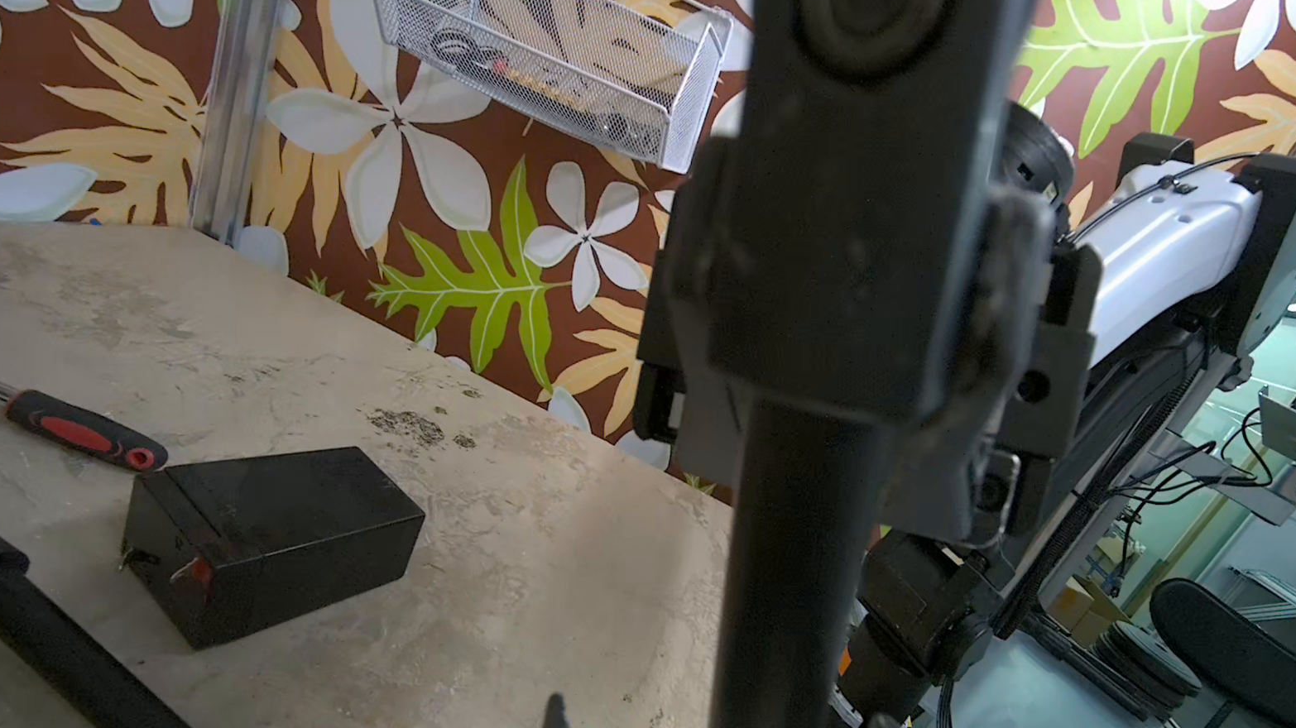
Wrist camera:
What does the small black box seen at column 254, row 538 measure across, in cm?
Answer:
About 7.9 cm
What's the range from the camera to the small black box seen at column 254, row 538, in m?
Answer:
About 0.250 m
